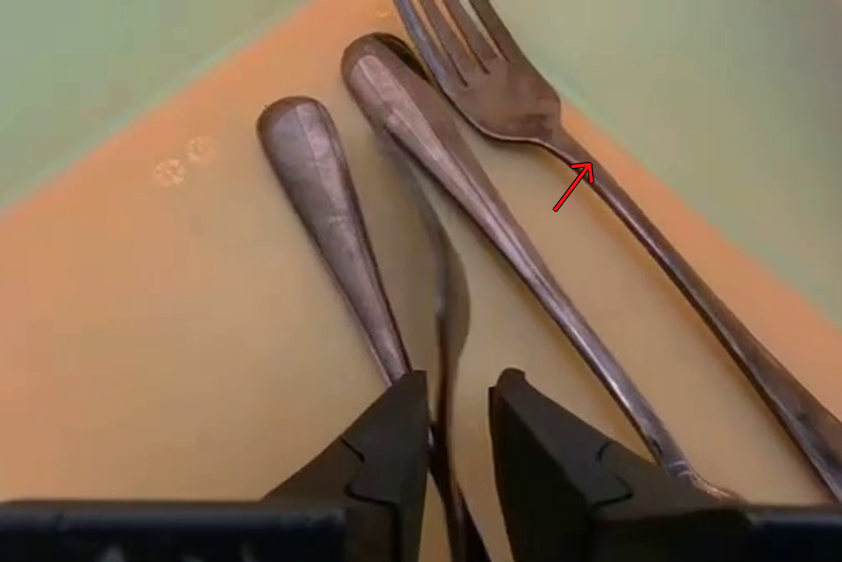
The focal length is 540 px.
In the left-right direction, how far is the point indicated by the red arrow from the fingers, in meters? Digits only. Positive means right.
0.035
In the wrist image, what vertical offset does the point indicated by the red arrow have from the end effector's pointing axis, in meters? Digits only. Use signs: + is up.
0.041
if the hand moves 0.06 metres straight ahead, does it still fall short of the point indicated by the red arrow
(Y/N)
N
